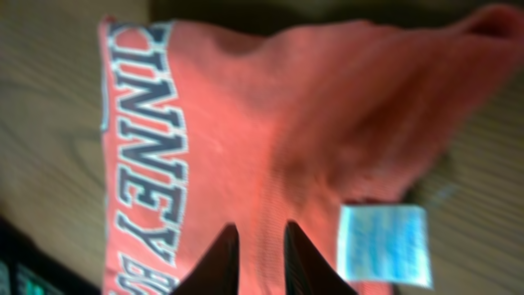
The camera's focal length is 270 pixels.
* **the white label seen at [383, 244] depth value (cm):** 11.2
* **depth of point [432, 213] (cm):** 15.2
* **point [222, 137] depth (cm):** 12.0
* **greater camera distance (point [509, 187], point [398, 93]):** point [509, 187]
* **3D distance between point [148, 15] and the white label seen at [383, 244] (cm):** 19.1
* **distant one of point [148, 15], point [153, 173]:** point [148, 15]
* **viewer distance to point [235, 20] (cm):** 15.8
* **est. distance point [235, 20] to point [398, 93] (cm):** 10.5
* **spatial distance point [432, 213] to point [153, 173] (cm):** 15.8
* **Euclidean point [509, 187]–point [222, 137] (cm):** 14.9
